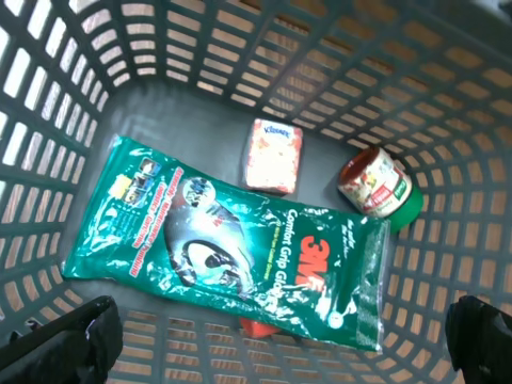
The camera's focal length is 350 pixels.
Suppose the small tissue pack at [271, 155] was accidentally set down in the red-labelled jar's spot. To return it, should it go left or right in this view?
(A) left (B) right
(A)

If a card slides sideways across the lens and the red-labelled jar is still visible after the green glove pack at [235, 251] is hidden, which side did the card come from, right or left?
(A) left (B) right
(A)

